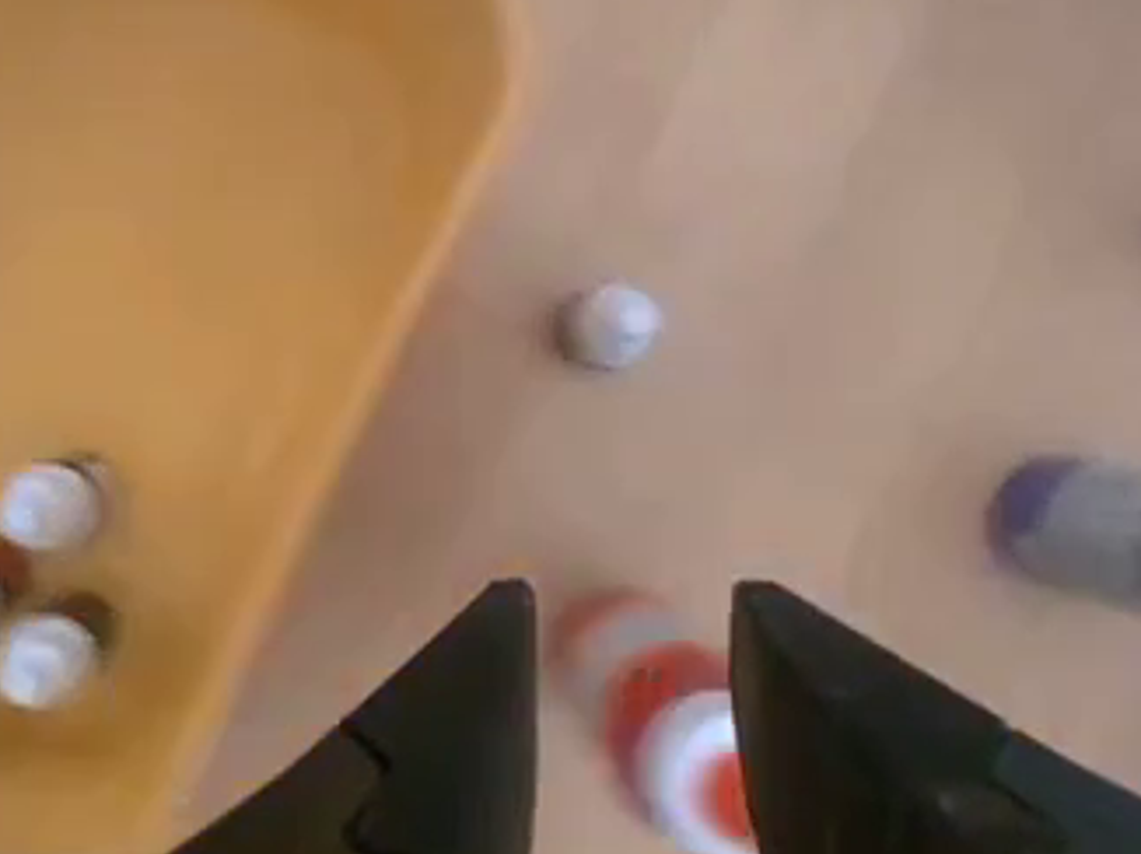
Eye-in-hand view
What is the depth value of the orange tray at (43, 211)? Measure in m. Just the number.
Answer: 0.260
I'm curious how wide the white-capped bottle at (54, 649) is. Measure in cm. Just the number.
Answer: 1.9
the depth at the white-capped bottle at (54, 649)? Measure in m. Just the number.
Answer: 0.232
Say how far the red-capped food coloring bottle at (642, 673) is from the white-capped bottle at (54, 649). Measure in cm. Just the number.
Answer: 11.9
